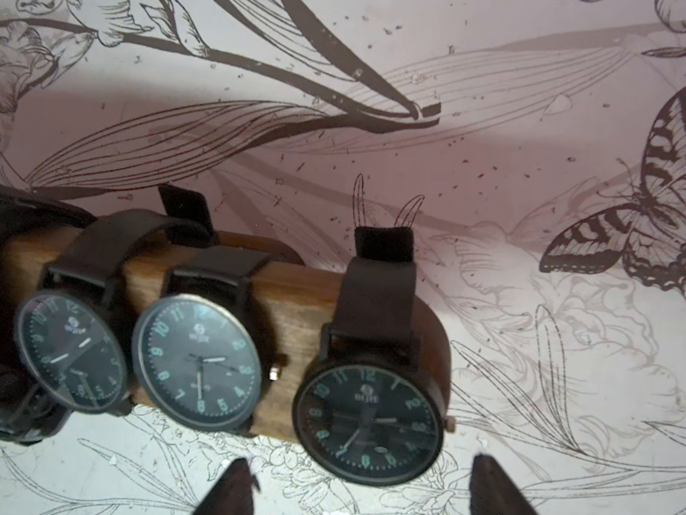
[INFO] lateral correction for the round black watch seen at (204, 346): Left by 1.8 inches
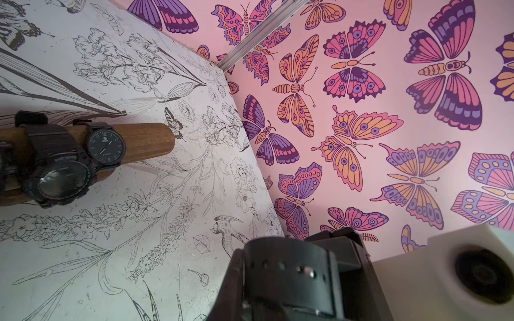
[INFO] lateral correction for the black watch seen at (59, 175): Left by 6.8 inches
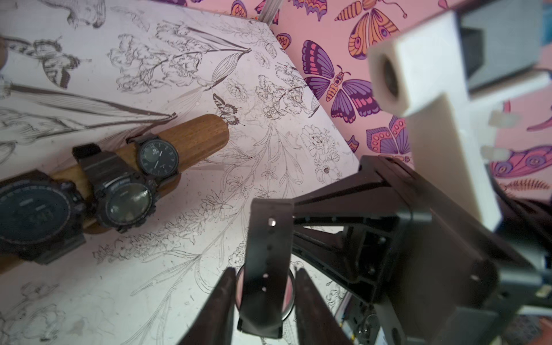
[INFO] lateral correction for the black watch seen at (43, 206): Left by 6.5 inches
